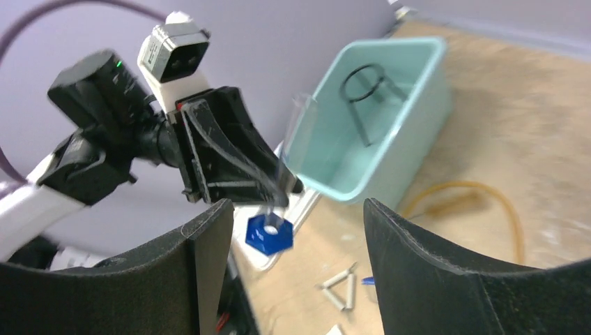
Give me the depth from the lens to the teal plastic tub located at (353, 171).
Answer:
24 in
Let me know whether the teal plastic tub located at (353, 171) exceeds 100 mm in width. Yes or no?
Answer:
yes
